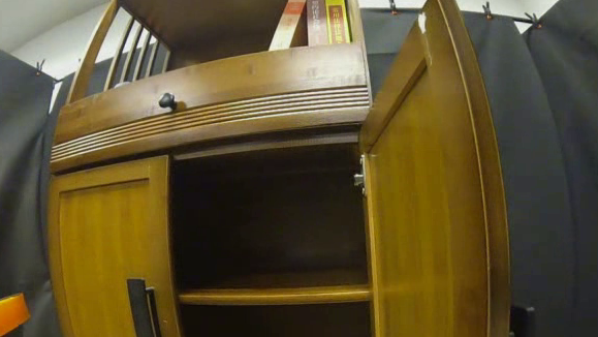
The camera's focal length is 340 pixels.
In this picture, how far from the camera is the spot at pixel <592, 202>?
Answer:
about 71 centimeters
nearer the camera? the spot at pixel <214, 109> or the spot at pixel <524, 73>
Answer:
the spot at pixel <214, 109>
i need the depth for the spot at pixel <152, 117>
Answer:
about 49 centimeters
I need to know if the spot at pixel <183, 309> is closer than 20 centimeters to the camera.
Answer:
no
Please report the distance between the lens and the spot at pixel <195, 59>.
Answer:
about 100 centimeters
The spot at pixel <532, 90> is how far from the camera?
Answer:
about 92 centimeters
